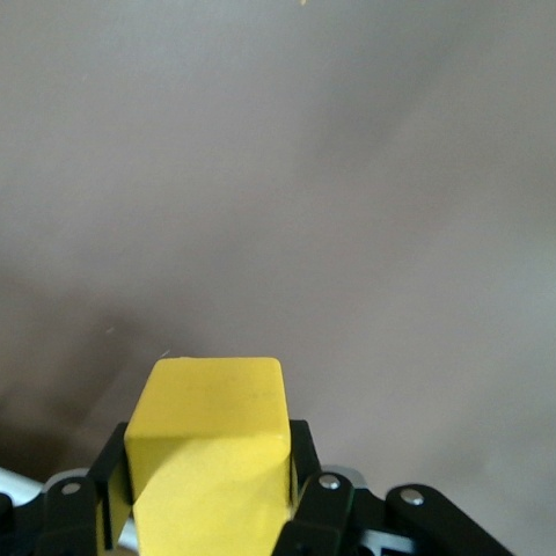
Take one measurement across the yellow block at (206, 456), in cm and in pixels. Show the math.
True size: about 4.8 cm
Opposite edges: (127, 456), (289, 456)
Size in the image = 289 - 127 = 162 px
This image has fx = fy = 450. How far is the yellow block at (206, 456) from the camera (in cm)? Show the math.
Distance from the camera = focal length * true size / size in the image = 450 * 4.8 / 162 = 13.3 cm
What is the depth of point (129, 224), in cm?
37.2
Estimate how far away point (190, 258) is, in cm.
39.0
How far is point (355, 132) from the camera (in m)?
0.370
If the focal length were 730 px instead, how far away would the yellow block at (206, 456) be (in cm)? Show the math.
Distance from the camera = focal length * true size / size in the image = 730 * 4.8 / 162 = 21.6 cm
